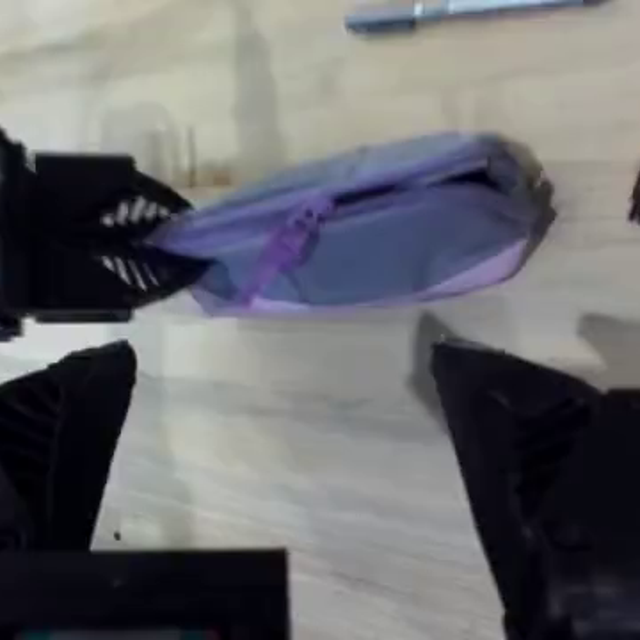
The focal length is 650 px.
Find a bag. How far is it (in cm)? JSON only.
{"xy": [402, 223], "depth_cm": 29.5}
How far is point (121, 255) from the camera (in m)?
0.346
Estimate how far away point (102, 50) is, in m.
0.523
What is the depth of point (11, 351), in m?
0.586
